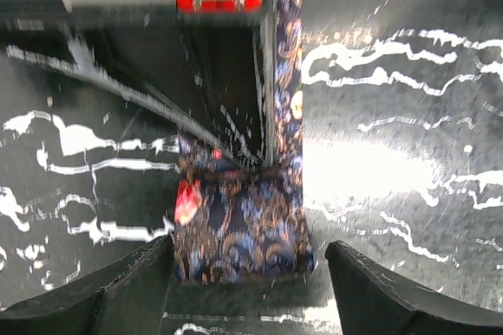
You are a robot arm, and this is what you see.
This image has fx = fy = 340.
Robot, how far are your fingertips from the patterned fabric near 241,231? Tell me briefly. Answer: Measured from the fingertips, the patterned fabric near 241,231 is 0.9 cm away.
